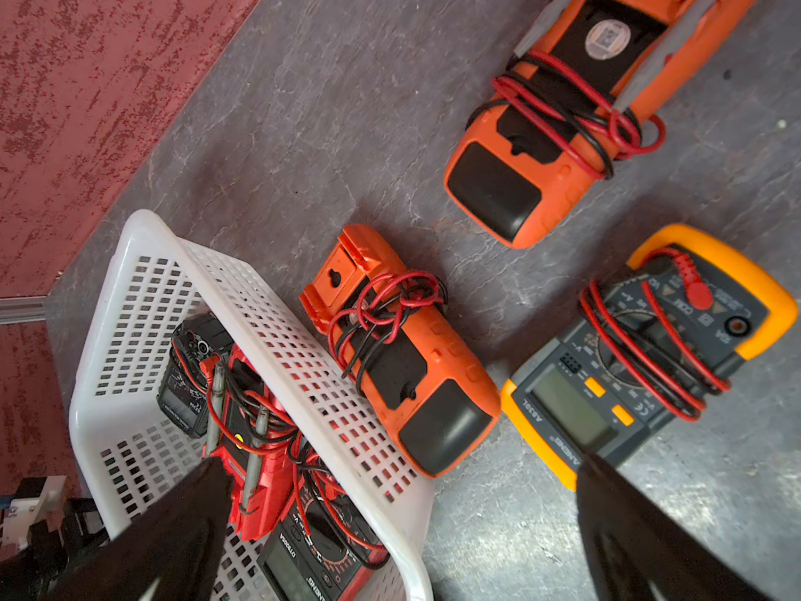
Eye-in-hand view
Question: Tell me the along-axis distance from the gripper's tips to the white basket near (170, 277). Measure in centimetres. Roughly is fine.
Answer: 24cm.

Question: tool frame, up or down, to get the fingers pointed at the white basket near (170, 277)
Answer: Go down.

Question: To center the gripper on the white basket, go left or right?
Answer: I'm going with left.

